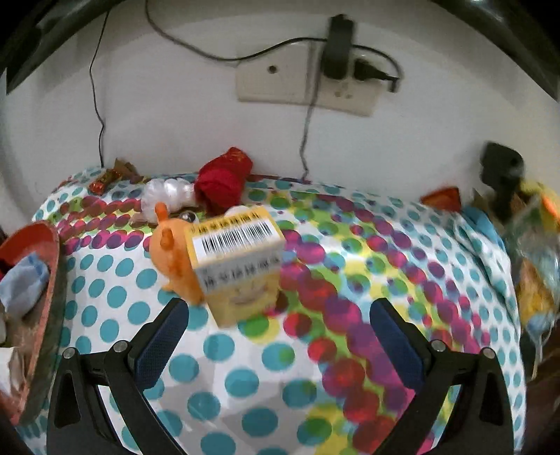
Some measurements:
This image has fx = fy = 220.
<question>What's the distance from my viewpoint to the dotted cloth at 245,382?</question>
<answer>approximately 0.131 m</answer>
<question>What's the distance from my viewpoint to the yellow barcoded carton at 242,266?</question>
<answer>approximately 0.112 m</answer>
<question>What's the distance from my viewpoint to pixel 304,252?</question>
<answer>approximately 0.219 m</answer>
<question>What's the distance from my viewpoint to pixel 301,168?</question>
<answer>approximately 0.297 m</answer>
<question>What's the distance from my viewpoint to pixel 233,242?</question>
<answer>approximately 0.108 m</answer>
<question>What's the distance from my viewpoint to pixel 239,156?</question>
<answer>approximately 0.266 m</answer>
